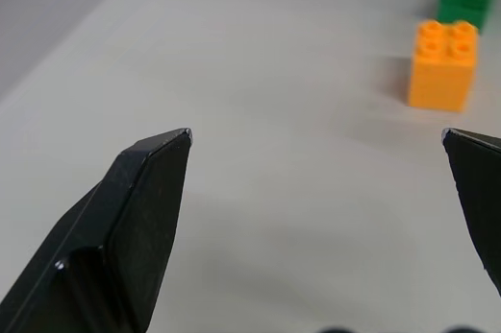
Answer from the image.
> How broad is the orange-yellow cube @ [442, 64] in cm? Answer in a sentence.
I'd put it at 3.0 cm.
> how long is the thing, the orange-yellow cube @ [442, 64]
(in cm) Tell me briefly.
Maybe 4.6 cm.
